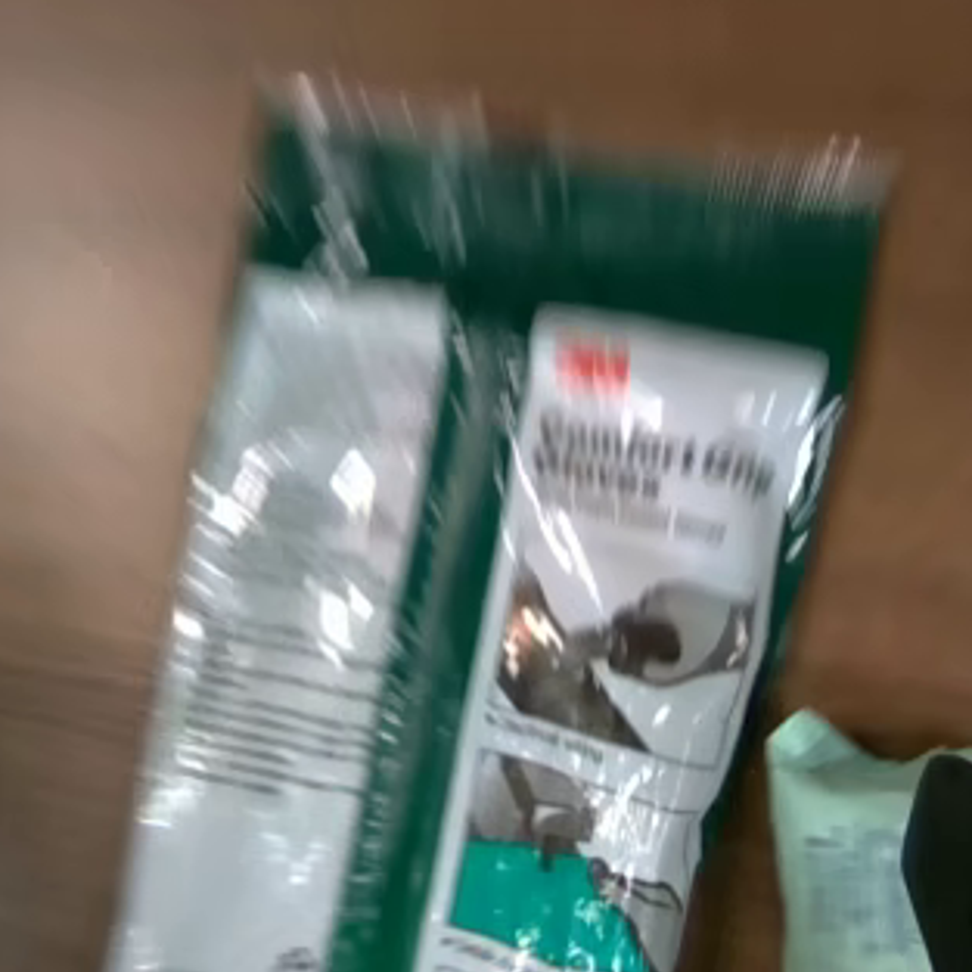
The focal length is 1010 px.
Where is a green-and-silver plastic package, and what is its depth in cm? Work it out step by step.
Position in the image: (538, 377)
Edges: (195, 519), (782, 622)
Apparent size = sqrt((782 - 195)**2 + (622 - 519)**2) = 596 px
Real size ~ 13.9 cm
Distance = focal length * real size / apparent size = 1010 * 13.9 / 596 = 23.6 cm
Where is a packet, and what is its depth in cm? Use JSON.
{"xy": [843, 793], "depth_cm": 19.3}
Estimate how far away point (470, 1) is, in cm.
24.9
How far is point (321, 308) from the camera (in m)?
0.246
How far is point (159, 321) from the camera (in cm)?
25.8
